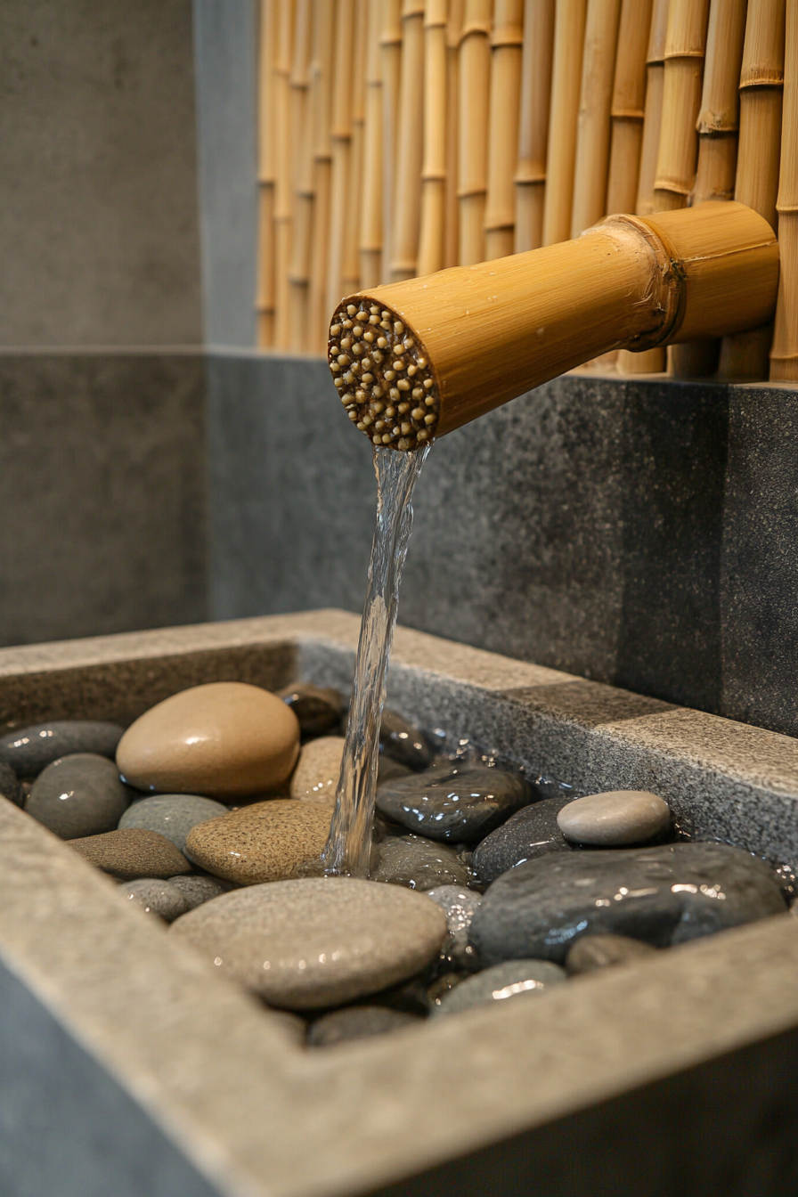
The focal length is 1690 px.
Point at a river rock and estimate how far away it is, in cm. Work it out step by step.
Position in the image: (621, 898)
Opposite edges: (475, 917), (777, 879)
Apparent span = √((777 − 475)² + (917 − 879)²) = 304 px
True span ≈ 13.2 cm
Distance = focal length × true span ÷ apparent span = 1690 × 13.2 ÷ 304 = 73.4 cm
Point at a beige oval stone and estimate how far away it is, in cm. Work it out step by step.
Position in the image: (316, 939)
Opposite edges: (173, 933), (445, 933)
Apparent span = 445 − 173 = 272 px
True span ≈ 11.5 cm
Distance = focal length × true span ÷ apparent span = 1690 × 11.5 ÷ 272 = 71.5 cm
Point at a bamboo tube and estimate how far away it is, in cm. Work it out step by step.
Position in the image: (548, 316)
Opposite edges: (337, 385), (774, 244)
Apparent span = √((774 − 337)² + (385 − 244)²) = 459 px
True span ≈ 22.0 cm
Distance = focal length × true span ÷ apparent span = 1690 × 22.0 ÷ 459 = 81.0 cm
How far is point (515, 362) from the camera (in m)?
0.796
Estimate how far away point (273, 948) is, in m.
0.705
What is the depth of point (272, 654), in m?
1.122
